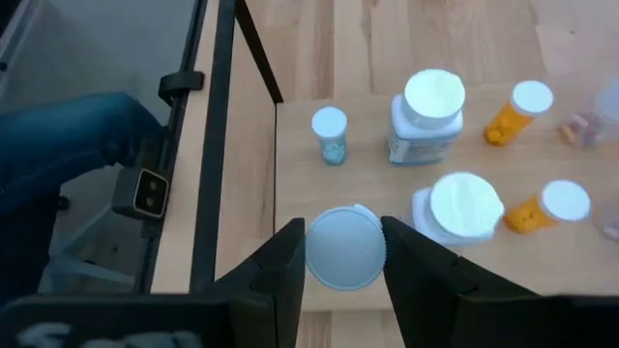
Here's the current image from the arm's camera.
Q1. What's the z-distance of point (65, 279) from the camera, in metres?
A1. roughly 1.158m

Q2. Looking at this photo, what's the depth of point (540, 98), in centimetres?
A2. roughly 21.9cm

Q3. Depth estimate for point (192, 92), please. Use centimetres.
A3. roughly 39.8cm

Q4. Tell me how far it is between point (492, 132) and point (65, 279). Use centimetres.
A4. roughly 146.2cm

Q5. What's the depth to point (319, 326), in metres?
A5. roughly 0.286m

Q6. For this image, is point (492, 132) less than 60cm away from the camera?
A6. yes

